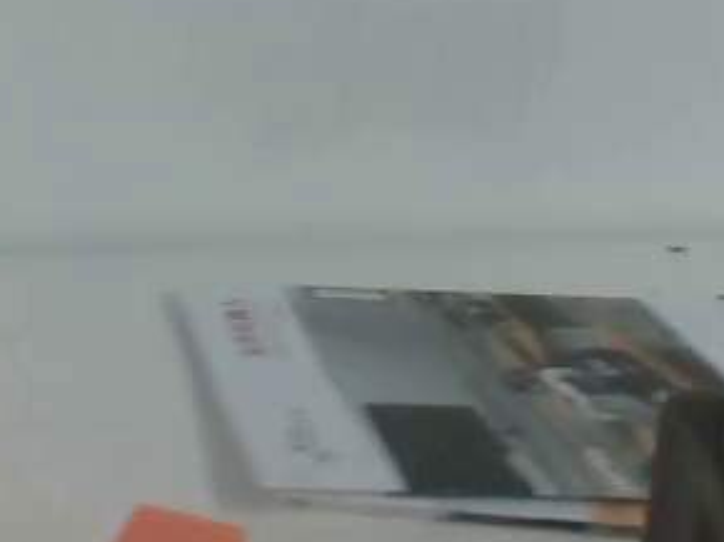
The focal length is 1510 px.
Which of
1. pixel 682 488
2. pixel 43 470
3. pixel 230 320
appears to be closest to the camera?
pixel 682 488

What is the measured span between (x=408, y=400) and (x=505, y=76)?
0.27m

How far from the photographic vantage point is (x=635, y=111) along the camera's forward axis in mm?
949

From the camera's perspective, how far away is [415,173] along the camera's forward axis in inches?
36.15

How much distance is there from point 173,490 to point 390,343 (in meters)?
0.21

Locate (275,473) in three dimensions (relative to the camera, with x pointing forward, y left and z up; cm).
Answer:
(62.0, 3.5, -8.2)

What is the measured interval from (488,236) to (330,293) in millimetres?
156

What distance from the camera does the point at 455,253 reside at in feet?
3.05

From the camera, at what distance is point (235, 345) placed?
74.7 cm

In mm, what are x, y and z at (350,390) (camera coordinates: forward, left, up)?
(714, 5, -56)

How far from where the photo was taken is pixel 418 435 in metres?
0.68

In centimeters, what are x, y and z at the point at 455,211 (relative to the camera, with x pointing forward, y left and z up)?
(93.8, -5.7, 3.7)

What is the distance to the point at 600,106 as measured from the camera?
3.080ft

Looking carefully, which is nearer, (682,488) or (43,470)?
(682,488)

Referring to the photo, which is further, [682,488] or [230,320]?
[230,320]

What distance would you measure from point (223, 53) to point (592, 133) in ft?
0.81

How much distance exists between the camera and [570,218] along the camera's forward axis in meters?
0.97

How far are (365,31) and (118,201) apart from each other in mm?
171

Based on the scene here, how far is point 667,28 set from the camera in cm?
92.8

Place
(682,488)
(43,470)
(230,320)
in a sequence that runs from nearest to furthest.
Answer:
(682,488), (43,470), (230,320)

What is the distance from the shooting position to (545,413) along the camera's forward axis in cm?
71.6

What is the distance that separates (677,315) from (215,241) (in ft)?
0.86

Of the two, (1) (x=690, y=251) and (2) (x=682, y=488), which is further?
(1) (x=690, y=251)
